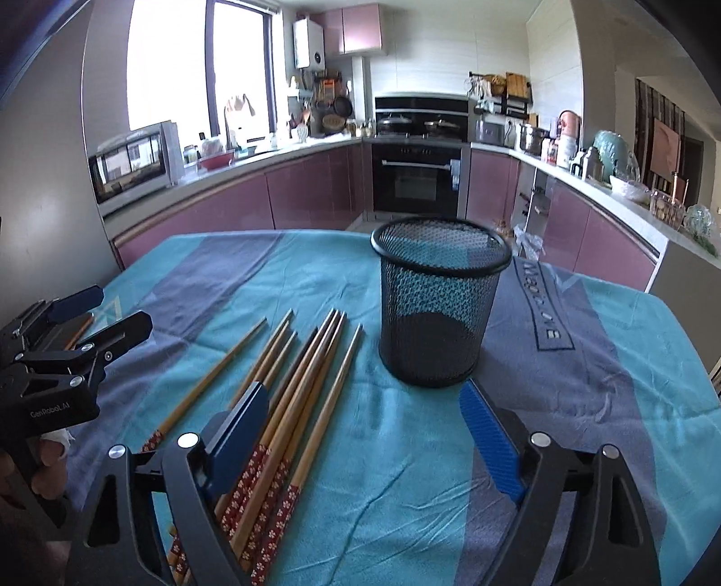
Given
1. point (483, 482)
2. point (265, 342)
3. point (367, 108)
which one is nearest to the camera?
point (483, 482)

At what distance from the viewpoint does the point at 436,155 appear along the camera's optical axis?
6.375 feet

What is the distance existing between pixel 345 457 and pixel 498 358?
0.140m

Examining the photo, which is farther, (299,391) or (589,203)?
(589,203)

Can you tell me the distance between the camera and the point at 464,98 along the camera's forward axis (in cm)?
186.5

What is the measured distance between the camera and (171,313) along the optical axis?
271mm

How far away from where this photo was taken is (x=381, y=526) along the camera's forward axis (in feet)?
0.377

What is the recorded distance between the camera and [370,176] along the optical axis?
2217 millimetres

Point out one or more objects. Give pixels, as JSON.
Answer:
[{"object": "mesh cup", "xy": [440, 302]}]

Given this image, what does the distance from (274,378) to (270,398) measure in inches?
0.73

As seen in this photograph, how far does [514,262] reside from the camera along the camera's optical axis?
30.7 cm

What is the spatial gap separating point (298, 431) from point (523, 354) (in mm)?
187

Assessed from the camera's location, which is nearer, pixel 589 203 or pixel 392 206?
pixel 589 203

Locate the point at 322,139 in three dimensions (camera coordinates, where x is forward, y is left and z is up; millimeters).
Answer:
(2058, 352, 1508)

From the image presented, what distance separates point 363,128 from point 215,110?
56.45 inches

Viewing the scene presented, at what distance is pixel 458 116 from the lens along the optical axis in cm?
195.6

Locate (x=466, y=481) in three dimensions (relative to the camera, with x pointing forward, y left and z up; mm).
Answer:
(131, -60, -98)

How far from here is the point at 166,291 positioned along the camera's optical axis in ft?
1.011
